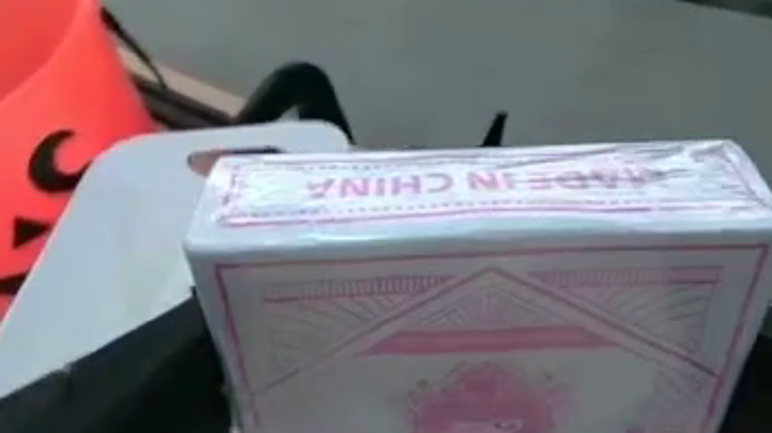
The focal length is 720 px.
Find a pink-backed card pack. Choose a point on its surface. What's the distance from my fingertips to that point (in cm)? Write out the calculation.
Where the fingertips would meet: at (474, 312), depth ~ 10.9 cm
Pink-backed card pack: at (484, 308), depth ~ 8.1 cm
Forward = object depth - fingertip depth = 8.1 - 10.9 = -2.8 cm
Right of the fingertips ~ -0.2 cm
Down from the fingertips ~ -0.5 cm
Distance = sqrt(forward**2 + right**2 + down**2) = sqrt((-2.8)**2 + (-0.2)**2 + (-0.5)**2) = 2.9 cm
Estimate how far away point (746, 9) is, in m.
1.609
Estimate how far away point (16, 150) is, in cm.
32.2
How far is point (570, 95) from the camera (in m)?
1.542
